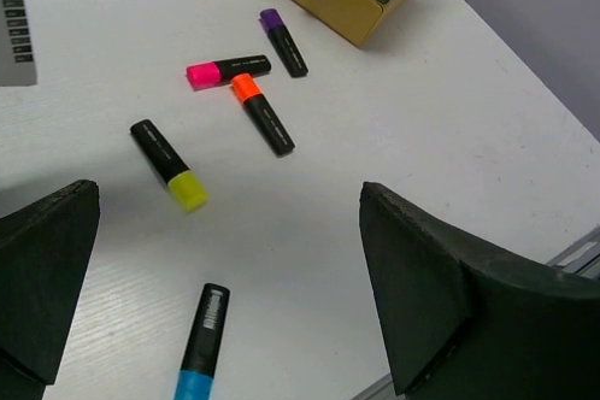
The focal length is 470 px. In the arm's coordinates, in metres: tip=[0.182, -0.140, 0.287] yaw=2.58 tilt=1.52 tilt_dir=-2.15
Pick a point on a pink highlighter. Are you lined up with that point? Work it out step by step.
Pink highlighter: pixel (206, 75)
Where the gripper would land, going straight down: (132, 364)
Offset right in the image ≈ 0.037 m
Offset up in the image ≈ 0.298 m
Image right, in the arm's axes = (cos(yaw), sin(yaw)) = (cos(2.58), sin(2.58)) = (-0.846, 0.533)
Image up, in the arm's axes = (-sin(yaw), cos(yaw)) = (-0.533, -0.846)
Move = offset right * image right + offset up * image up = 0.037 * (-0.846, 0.533) + 0.298 * (-0.533, -0.846) = (-0.190, -0.232) m
Target = tip + move = (0.182, -0.140) + (-0.190, -0.232) = (-0.008, -0.372) m
Length of the move = sqrt((-0.190)^2 + (-0.232)^2) = 0.300 m
Lined up (within 0.02 m)? 0.300 >= 0.02, so no
